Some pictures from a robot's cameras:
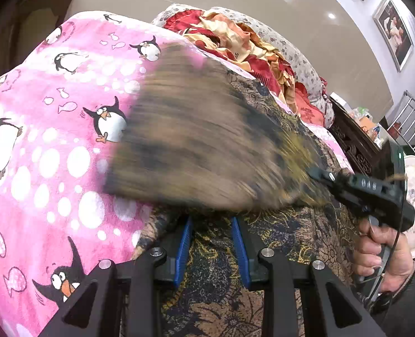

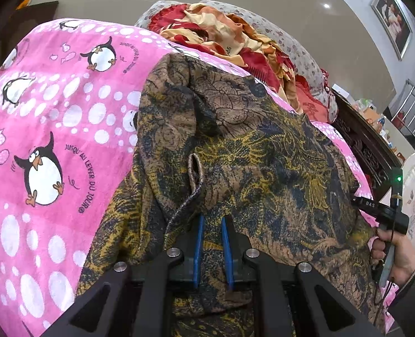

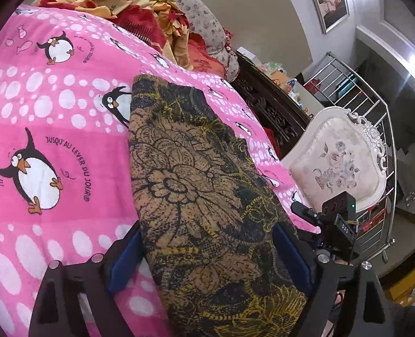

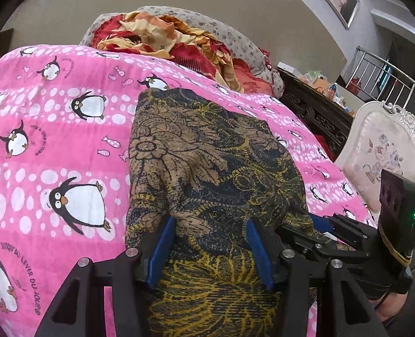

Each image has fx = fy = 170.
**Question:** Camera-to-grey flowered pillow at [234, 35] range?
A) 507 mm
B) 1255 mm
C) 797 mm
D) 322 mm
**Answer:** C

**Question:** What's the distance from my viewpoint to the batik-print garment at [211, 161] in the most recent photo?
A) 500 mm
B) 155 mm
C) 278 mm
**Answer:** B

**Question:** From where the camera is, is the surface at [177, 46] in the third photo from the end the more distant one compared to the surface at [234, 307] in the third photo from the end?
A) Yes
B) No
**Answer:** A

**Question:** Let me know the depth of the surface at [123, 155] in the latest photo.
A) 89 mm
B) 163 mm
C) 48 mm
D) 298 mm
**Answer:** B

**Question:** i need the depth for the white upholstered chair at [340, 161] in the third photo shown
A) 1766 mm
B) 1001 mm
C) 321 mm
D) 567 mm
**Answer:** D

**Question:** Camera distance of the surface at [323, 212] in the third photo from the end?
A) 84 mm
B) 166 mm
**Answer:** B

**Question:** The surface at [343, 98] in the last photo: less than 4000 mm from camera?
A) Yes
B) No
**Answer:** A

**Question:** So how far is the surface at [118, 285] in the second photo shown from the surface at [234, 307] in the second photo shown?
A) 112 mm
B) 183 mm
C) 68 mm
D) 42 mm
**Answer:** C

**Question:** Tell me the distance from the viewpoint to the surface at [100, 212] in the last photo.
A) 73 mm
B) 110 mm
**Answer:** B

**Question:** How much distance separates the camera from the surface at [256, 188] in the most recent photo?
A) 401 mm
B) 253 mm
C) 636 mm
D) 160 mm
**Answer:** D

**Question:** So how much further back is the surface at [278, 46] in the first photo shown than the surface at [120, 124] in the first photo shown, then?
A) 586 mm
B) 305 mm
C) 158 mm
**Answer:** A

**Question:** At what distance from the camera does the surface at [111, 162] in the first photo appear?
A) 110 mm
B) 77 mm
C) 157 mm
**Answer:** A

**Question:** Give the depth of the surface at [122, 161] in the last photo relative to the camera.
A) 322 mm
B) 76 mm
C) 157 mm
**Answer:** C

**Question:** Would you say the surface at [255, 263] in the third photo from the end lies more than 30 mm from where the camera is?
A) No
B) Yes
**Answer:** B

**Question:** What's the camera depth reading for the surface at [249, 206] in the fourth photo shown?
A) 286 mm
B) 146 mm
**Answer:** B

